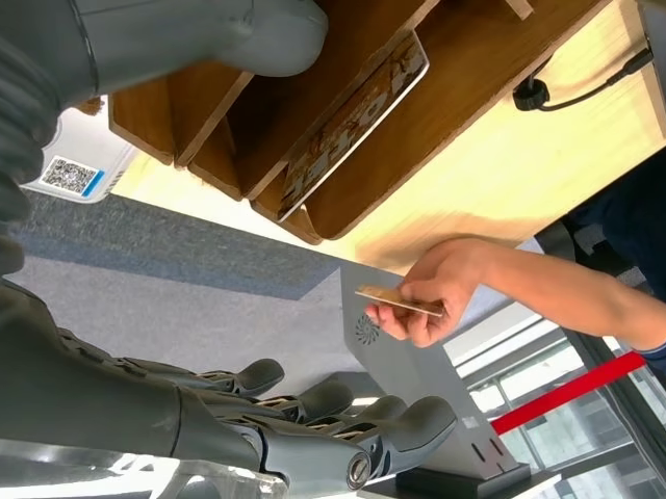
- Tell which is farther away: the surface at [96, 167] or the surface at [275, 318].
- The surface at [275, 318] lies farther out.
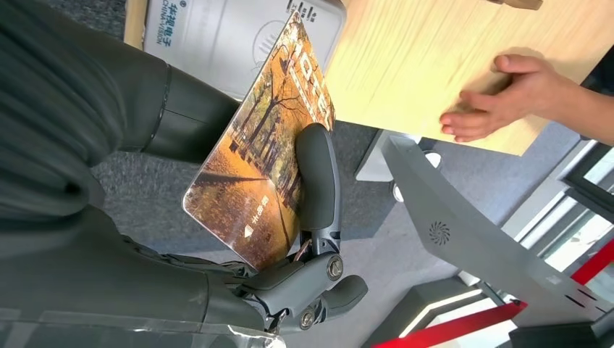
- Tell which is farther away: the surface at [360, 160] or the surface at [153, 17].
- The surface at [360, 160] lies farther out.
